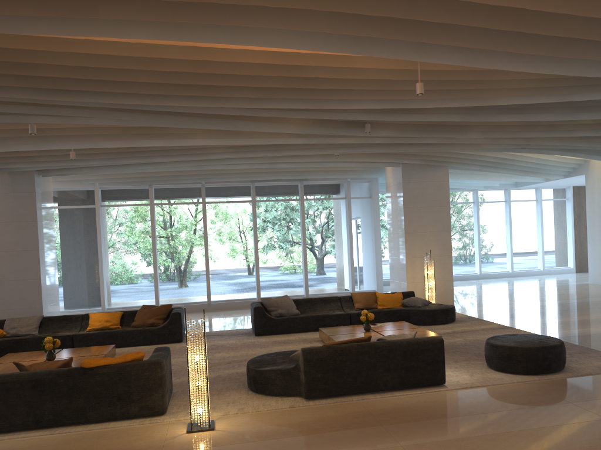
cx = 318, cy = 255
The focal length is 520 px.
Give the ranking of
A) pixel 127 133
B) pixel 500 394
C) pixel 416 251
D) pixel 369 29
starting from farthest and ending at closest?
pixel 416 251, pixel 127 133, pixel 500 394, pixel 369 29

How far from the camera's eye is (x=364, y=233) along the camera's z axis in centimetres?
1546

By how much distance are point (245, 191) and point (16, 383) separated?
10130 mm

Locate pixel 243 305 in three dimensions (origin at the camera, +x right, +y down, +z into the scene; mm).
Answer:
(-2089, 1417, 14564)

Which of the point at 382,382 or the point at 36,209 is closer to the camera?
the point at 382,382

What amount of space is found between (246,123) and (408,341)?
400 cm

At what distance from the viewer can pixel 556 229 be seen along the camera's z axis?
2107 cm

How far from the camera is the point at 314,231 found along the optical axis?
49.7 feet

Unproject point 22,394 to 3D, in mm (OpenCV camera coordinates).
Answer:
(-2923, 1382, 5142)

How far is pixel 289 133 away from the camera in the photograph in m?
9.04

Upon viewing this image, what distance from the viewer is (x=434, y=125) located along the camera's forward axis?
8.96 m

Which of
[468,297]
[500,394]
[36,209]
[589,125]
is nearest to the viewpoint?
[500,394]

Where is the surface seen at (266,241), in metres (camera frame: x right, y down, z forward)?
(-1.48, -0.38, 14.88)

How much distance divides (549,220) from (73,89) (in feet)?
63.4

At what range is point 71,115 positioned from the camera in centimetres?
658

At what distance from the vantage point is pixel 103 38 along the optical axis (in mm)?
5295

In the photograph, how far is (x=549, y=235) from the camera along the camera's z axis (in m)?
21.0

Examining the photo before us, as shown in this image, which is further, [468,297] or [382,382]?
[468,297]

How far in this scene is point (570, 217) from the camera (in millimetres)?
20991

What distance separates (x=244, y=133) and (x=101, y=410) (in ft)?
17.1

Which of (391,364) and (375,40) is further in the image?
(391,364)

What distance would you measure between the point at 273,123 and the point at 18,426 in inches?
202

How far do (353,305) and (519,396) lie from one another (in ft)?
18.1
